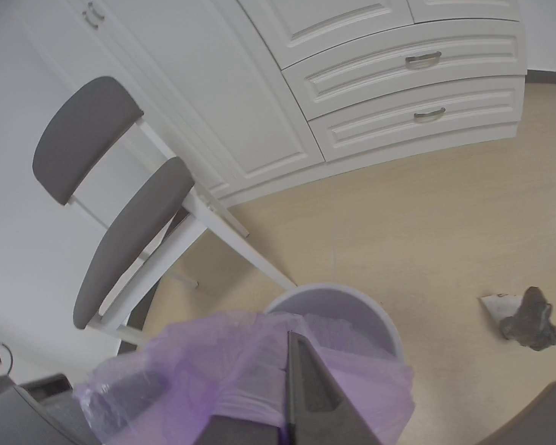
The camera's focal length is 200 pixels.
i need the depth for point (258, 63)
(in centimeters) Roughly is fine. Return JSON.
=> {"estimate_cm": 49}
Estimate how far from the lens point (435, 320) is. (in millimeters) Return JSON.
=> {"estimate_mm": 323}
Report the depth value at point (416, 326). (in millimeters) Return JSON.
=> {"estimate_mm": 340}
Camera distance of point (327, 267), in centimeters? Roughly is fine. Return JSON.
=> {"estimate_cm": 56}
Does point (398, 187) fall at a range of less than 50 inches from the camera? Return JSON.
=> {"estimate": true}
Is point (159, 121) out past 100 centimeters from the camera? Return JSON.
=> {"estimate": false}
